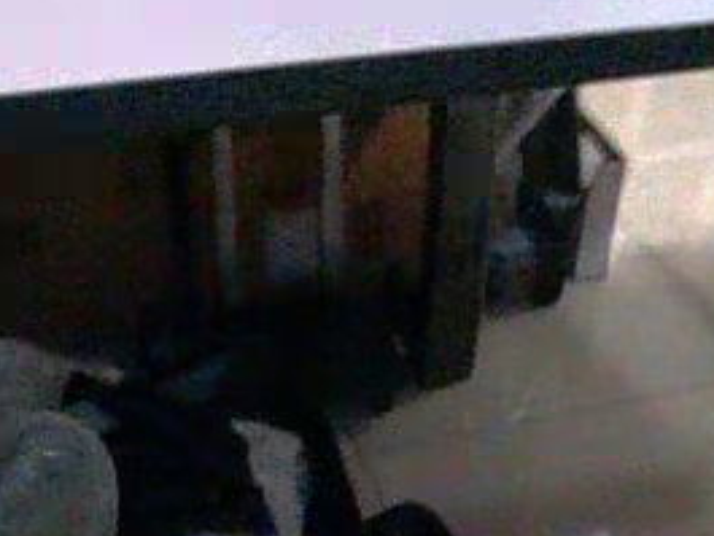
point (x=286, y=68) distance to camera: 33.9cm
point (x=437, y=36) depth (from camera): 35.5cm
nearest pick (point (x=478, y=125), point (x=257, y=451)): Point (x=257, y=451)
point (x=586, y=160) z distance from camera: 139.9cm
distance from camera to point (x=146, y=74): 32.2cm
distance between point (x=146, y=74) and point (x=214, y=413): 50.8cm
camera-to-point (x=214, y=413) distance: 80.1cm
